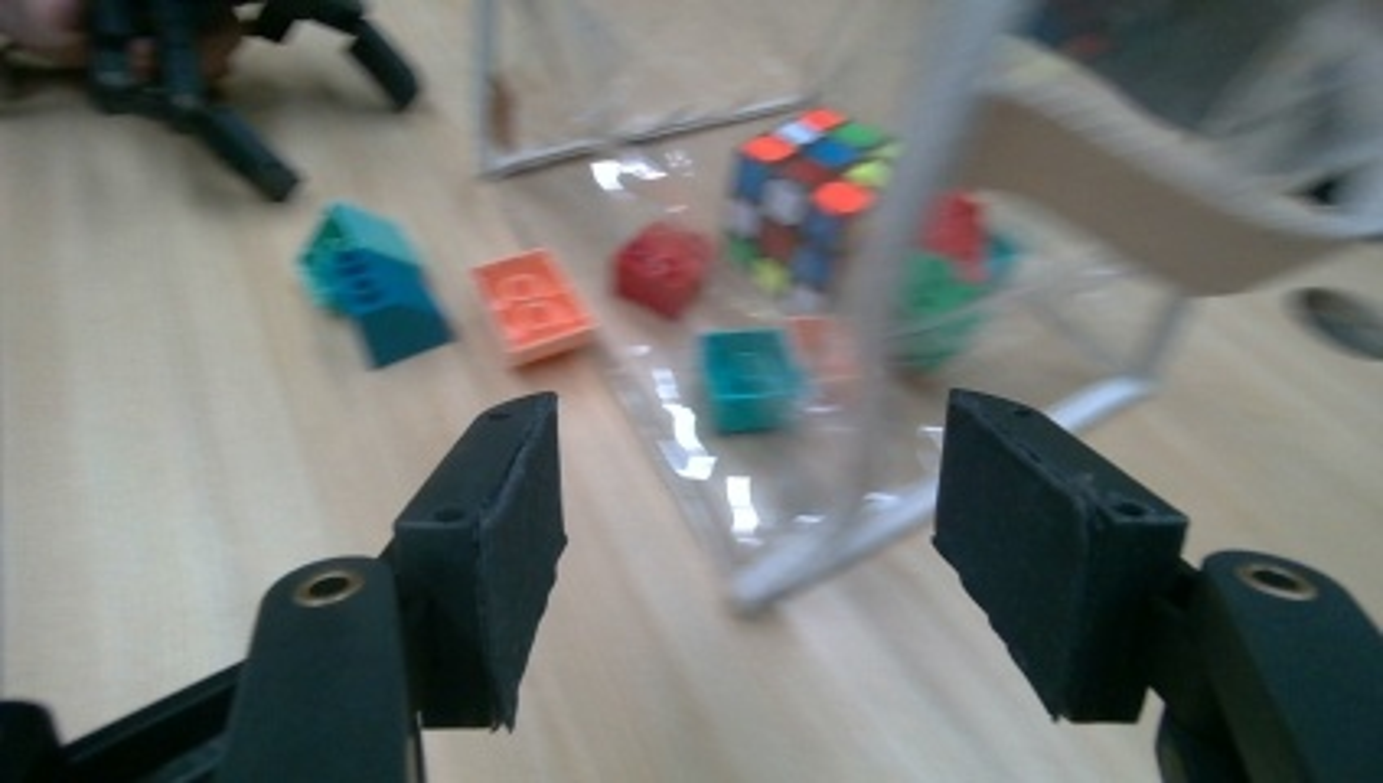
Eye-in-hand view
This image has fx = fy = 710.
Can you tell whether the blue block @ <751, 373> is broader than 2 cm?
yes
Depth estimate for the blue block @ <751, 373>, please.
25.1 cm
